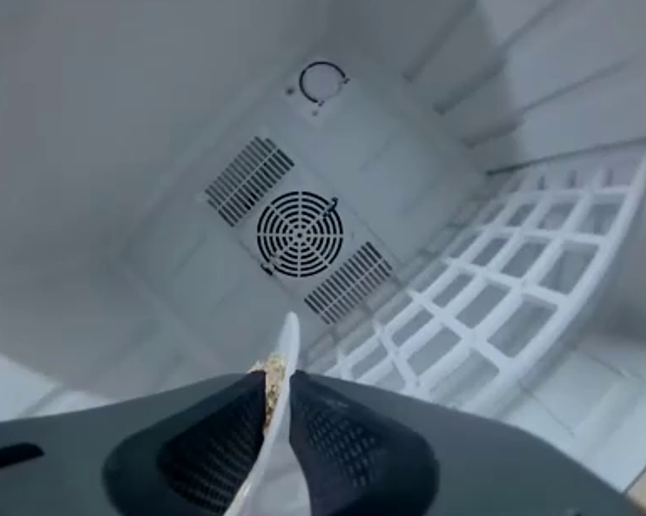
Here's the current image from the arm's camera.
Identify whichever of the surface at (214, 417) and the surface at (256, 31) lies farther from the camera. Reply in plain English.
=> Between the surface at (214, 417) and the surface at (256, 31), the one lying at greater depth is the surface at (256, 31).
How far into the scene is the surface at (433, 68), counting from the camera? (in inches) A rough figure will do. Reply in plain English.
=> The camera sees the surface at (433, 68) at a depth of 7 inches.
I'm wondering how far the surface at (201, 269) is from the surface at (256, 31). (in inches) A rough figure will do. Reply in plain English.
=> The segment joining the surface at (256, 31) and the surface at (201, 269) has a length of 9 inches.
